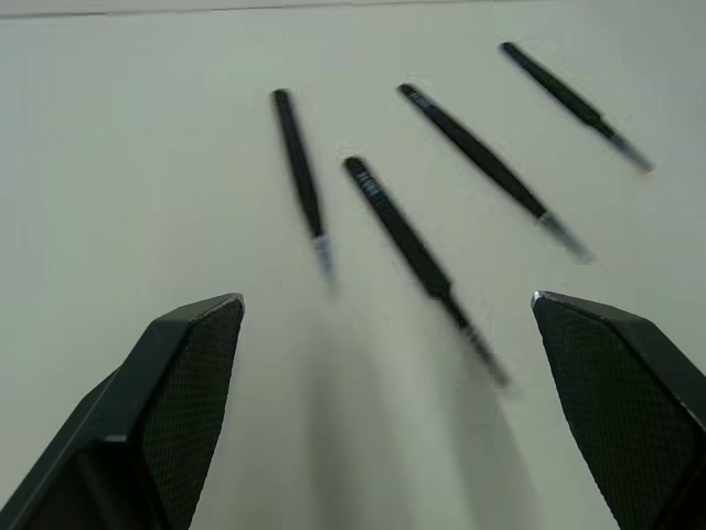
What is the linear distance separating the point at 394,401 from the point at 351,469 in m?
0.02

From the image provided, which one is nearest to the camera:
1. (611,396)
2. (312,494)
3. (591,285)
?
(611,396)

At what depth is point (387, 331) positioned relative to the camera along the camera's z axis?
0.434ft

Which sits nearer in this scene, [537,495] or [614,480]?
[614,480]

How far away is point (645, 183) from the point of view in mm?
174

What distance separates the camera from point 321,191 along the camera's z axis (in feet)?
0.54

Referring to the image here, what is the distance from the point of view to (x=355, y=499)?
0.10 m

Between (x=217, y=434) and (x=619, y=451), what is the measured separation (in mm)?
72

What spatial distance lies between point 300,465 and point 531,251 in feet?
0.34

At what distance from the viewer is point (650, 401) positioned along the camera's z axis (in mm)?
63

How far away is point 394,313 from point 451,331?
18 millimetres

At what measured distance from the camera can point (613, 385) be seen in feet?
0.23

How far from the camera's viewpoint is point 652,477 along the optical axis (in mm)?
63

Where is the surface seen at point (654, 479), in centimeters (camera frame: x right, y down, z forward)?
(4.4, 3.1, 6.2)

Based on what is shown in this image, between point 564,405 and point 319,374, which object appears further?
point 319,374

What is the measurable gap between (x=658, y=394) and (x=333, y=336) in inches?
3.35

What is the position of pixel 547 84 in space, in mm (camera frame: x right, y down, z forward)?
(93, -86, 207)

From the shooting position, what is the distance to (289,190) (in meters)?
0.17

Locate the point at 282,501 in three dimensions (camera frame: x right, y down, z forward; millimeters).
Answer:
(-17, 56, 102)

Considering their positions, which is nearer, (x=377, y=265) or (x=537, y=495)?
(x=537, y=495)

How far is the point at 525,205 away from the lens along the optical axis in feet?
0.54

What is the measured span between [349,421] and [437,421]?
24 millimetres

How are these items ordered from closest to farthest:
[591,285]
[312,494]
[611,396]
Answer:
1. [611,396]
2. [312,494]
3. [591,285]
